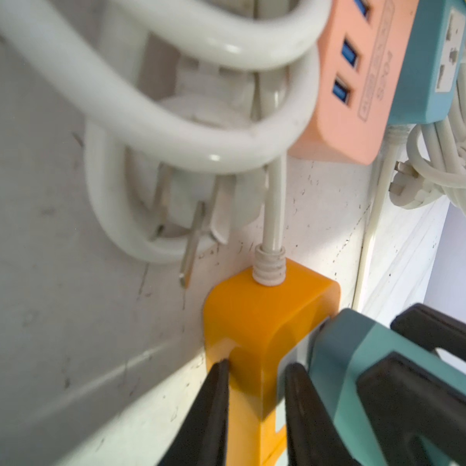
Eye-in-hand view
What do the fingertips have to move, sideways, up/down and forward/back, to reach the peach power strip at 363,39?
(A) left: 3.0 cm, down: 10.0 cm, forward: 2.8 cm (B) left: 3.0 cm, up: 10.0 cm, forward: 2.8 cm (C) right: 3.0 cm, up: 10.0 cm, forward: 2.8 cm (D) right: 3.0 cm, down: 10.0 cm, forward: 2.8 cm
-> C
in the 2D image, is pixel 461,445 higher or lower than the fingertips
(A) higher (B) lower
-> B
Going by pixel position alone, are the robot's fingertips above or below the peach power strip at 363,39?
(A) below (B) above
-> A
